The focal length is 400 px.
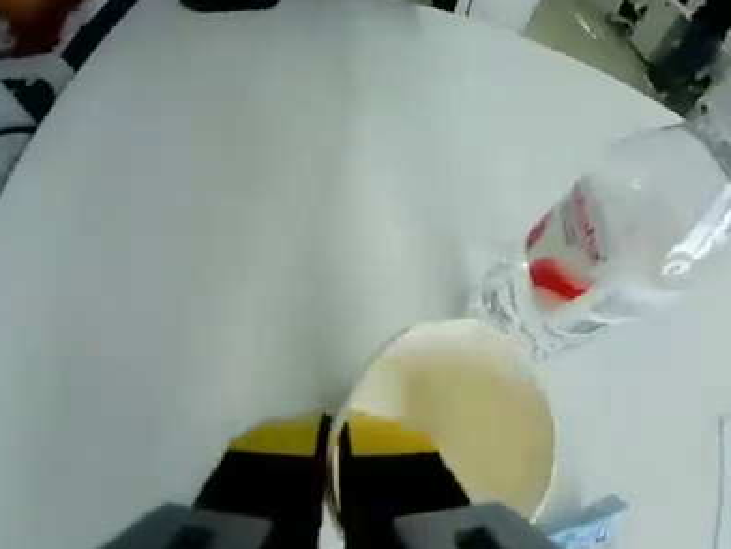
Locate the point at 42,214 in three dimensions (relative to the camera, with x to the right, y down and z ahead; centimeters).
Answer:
(-18.6, -3.1, 17.0)

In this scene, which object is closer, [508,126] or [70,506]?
[70,506]

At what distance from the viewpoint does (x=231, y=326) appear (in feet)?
0.577

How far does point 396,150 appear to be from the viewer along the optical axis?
0.248 metres

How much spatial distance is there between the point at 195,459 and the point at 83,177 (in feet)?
0.569

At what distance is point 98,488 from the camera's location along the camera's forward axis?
0.127m

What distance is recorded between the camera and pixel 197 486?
0.142 metres

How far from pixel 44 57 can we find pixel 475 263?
69.3 cm

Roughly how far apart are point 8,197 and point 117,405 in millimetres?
154

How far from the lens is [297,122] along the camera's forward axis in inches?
9.44

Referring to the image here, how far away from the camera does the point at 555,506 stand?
0.171 m

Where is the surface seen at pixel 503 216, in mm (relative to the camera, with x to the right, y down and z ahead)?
(91, -37, 246)

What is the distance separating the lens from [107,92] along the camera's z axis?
216mm

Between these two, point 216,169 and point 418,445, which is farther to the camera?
point 216,169

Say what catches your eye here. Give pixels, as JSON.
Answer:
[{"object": "water bottle", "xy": [621, 242]}, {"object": "cup", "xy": [462, 415]}]

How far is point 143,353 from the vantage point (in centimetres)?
16.0

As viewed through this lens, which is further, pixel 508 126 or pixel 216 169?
pixel 508 126

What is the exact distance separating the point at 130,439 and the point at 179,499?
0.034 meters
